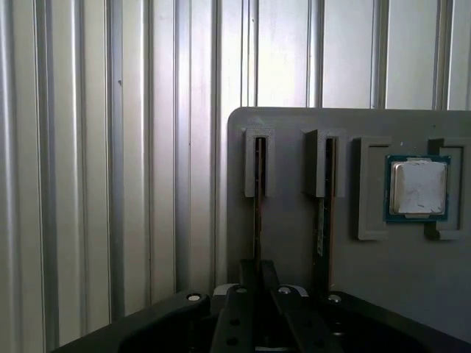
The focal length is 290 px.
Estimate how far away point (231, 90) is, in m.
0.170
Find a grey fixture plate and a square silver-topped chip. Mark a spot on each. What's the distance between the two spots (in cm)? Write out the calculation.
Grey fixture plate: pixel (408, 268), depth ≈ 17.4 cm
Square silver-topped chip: pixel (417, 178), depth ≈ 15.8 cm
Gap in the image plane ≈ 5.4 cm
Depth gap = 17.4 - 15.8 = 1.6 cm
Straight-line distance = sqrt(gap in the image plane^2 + depth gap^2) = sqrt(5.4^2 + 1.6^2) = 5.6 cm
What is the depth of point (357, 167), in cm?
16.2
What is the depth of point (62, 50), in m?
0.166
